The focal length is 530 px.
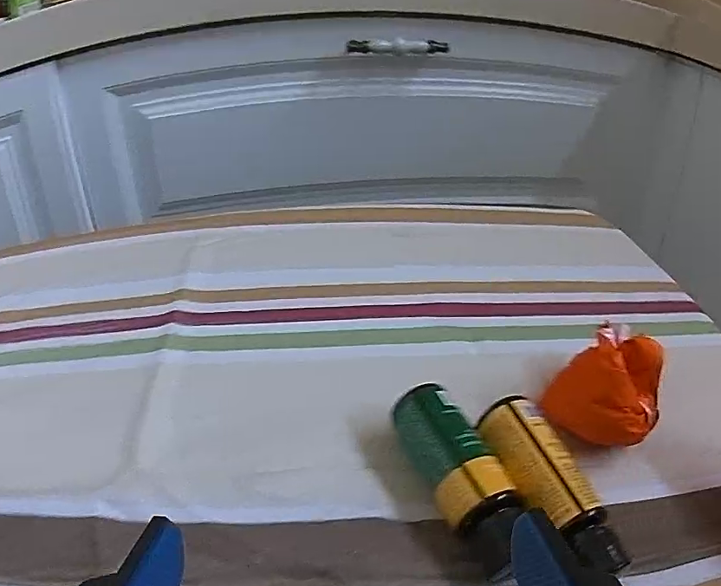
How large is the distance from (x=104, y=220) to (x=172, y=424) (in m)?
0.531

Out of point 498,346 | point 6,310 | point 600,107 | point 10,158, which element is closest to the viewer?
point 498,346

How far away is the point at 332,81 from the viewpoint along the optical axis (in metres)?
0.594

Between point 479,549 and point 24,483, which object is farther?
point 24,483

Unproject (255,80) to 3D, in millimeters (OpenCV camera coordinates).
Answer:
(-118, -251, 576)

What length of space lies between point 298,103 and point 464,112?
206 millimetres

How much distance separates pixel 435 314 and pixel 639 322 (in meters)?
0.111

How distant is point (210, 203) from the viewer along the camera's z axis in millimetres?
652

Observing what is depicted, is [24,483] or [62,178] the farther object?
[62,178]

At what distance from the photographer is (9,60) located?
1.548 ft

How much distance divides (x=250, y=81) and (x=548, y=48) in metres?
0.372

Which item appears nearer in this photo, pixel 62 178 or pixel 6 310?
pixel 6 310

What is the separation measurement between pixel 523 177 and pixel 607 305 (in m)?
0.486

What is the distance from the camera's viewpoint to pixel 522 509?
0.475 feet

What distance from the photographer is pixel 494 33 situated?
0.587m

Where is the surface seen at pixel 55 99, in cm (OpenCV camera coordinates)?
(-34.8, -24.3, 52.1)

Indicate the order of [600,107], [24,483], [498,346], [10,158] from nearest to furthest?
[24,483] → [498,346] → [10,158] → [600,107]

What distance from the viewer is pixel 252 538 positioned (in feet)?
0.497

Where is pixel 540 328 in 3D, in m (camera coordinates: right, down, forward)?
(0.087, 0.015, 0.248)

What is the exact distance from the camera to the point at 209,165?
62.2cm

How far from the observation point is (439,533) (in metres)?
0.154

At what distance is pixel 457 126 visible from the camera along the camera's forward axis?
65.3 cm

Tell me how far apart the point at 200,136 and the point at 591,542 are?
59.6 cm
